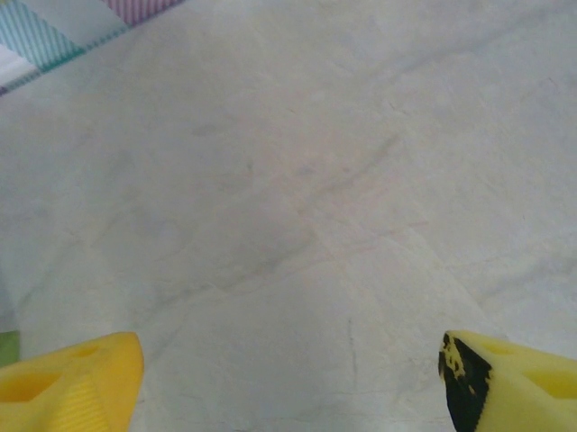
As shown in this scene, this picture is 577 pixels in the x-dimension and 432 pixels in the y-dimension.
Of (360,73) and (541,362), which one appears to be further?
(360,73)

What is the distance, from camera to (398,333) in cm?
22.8

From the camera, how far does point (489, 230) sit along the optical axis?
22.2cm

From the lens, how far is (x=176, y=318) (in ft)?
0.987

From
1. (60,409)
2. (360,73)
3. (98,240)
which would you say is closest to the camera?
(60,409)

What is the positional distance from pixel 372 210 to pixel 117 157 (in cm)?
28.5

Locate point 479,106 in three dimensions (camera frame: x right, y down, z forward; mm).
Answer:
(136, -77, 245)

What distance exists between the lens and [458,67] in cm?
25.8

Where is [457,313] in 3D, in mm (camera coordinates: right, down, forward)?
(107, 60, 218)

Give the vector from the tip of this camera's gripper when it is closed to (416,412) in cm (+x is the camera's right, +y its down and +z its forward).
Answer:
(7.9, 8.4, 12.0)

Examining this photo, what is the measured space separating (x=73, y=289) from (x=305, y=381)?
262 millimetres

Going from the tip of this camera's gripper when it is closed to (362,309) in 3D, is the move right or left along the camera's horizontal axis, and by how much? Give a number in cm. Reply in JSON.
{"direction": "right", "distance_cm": 5.2}

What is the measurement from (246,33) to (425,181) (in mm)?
237

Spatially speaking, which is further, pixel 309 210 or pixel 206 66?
pixel 206 66

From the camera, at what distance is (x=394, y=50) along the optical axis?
283 mm

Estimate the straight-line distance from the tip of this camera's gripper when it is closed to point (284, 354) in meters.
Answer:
0.175

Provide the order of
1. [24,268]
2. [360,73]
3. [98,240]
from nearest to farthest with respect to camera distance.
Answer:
1. [360,73]
2. [98,240]
3. [24,268]

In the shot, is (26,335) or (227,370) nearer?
(227,370)

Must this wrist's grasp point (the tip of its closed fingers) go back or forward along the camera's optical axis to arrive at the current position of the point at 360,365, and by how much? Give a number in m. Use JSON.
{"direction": "forward", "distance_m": 0.140}

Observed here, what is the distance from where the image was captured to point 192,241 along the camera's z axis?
0.315 meters

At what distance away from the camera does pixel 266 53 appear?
338mm

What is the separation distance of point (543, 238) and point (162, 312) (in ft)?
0.943

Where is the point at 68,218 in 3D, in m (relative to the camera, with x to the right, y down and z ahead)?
(-0.243, 0.001, 0.395)

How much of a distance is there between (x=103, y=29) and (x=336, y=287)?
1.512ft

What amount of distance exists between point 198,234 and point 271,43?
0.194m

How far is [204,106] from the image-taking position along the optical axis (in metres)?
0.353

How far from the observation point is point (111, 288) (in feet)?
1.115
